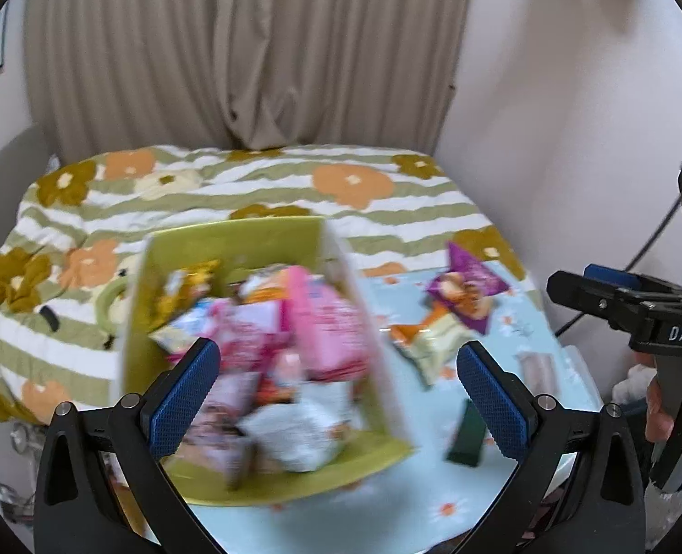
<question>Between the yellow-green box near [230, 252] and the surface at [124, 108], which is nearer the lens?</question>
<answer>the yellow-green box near [230, 252]</answer>
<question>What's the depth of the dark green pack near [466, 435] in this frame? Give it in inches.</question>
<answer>12.3 inches</answer>
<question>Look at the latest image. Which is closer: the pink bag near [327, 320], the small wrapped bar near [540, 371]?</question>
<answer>the pink bag</answer>
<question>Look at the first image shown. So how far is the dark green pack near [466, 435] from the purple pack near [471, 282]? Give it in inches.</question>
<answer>9.0 inches</answer>
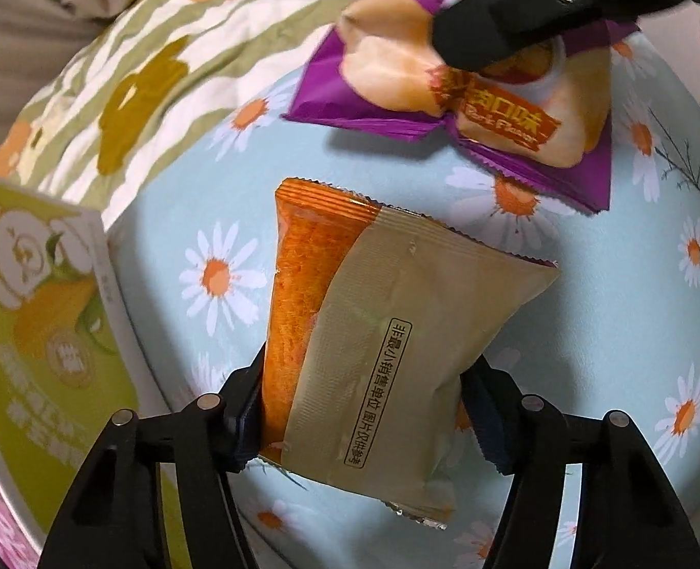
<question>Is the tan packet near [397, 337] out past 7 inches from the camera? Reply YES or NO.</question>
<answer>NO</answer>
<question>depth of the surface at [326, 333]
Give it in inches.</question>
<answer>3.1 inches</answer>
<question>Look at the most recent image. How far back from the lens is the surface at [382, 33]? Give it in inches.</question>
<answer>2.9 inches</answer>
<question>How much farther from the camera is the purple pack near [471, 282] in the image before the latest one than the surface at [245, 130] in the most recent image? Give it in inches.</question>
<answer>9.8 inches</answer>
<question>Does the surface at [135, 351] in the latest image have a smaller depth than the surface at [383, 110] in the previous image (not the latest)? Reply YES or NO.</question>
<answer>YES</answer>
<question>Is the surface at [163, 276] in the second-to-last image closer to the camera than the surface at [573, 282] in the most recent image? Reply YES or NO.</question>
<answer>NO</answer>
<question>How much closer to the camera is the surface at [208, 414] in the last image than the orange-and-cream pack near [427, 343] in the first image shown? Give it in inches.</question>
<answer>11.1 inches</answer>
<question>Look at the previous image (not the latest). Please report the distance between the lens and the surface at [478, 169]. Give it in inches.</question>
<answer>43.8 inches</answer>
